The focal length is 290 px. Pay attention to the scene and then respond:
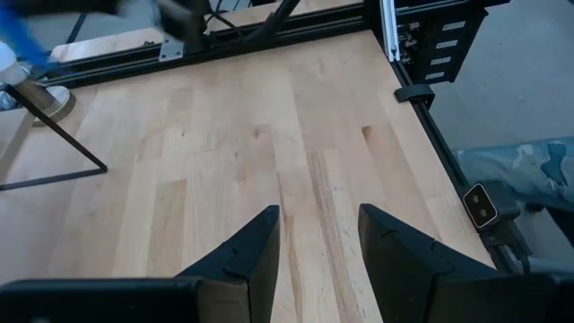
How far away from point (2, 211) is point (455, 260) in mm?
636

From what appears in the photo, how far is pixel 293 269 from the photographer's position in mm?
355

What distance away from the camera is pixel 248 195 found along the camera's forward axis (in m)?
0.420

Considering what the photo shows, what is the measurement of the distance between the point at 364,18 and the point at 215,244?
1.727 feet

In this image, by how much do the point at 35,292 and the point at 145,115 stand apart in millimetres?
569

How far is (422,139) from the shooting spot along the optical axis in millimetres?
436

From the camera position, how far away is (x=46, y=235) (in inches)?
16.73

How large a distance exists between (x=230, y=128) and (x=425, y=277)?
1.513 feet

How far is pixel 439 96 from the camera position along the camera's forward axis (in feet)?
5.194

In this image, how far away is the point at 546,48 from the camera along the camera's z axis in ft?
5.558

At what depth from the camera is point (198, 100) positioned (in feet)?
1.791

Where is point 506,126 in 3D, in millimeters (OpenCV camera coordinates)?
(1078, -187, 1427)

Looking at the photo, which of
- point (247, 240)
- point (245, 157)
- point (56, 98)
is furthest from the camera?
point (56, 98)

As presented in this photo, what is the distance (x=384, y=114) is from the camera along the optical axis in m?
0.472

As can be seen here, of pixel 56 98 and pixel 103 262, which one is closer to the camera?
pixel 103 262

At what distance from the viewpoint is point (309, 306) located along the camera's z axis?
13.01 inches

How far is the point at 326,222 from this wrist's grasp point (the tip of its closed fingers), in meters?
0.282

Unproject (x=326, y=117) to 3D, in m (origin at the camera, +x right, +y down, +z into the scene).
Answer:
(0.061, -0.077, 0.483)

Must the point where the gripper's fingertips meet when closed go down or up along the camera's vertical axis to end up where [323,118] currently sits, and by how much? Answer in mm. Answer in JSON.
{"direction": "up", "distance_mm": 95}

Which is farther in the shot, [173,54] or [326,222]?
[173,54]

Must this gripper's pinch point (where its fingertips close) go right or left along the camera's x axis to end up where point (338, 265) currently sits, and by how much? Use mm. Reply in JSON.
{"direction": "right", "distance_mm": 50}

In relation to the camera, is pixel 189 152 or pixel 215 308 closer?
pixel 215 308

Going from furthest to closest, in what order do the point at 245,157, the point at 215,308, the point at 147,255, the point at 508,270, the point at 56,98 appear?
the point at 56,98 > the point at 245,157 > the point at 147,255 > the point at 508,270 > the point at 215,308

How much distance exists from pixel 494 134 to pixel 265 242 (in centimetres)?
168.7

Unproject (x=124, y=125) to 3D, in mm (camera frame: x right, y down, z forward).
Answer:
(-306, -73, 535)

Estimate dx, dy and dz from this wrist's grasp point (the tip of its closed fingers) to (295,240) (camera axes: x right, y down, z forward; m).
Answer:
(-0.002, 0.078, 0.266)

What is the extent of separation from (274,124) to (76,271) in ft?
1.157
